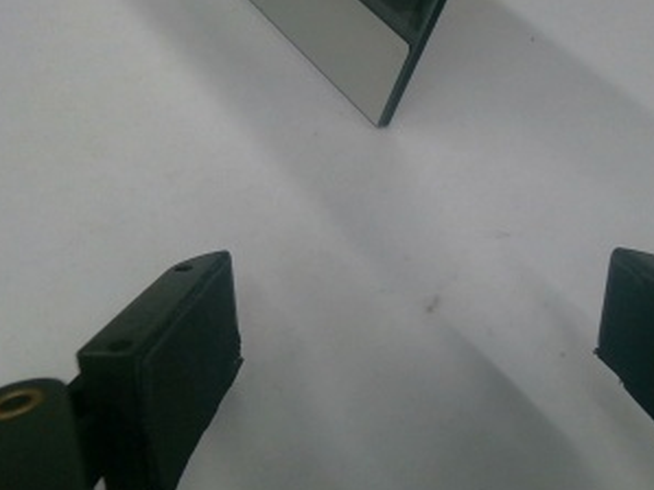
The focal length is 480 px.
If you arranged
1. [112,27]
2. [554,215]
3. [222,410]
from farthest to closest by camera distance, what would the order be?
[112,27]
[554,215]
[222,410]

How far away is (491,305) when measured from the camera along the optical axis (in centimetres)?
12.2

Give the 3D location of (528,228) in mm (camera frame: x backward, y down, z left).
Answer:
(-137, -5, -61)

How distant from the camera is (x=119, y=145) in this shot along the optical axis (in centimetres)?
13.9

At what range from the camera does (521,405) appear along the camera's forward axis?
10.9 centimetres

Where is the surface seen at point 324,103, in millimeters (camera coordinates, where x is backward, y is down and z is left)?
(-156, -46, 0)

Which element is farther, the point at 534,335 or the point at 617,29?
the point at 617,29

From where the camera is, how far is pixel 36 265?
0.117m

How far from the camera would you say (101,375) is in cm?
6.3

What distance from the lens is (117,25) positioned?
166 millimetres

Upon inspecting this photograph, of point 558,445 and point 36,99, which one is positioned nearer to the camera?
point 558,445

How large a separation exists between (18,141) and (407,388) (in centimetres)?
12.2

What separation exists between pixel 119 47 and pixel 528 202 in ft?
0.460

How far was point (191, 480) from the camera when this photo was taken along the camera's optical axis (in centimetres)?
9.6

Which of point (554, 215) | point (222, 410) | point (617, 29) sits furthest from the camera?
point (617, 29)

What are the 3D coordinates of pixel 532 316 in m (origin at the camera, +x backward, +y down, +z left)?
(-0.122, 0.019, -0.055)

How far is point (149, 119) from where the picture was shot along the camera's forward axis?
145mm

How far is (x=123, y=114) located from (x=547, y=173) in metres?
0.133

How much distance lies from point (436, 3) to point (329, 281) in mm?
77

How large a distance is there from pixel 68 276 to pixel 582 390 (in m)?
0.127

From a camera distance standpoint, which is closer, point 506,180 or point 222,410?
point 222,410

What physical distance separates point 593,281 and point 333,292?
0.076 metres

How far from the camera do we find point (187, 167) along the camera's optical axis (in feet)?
0.448
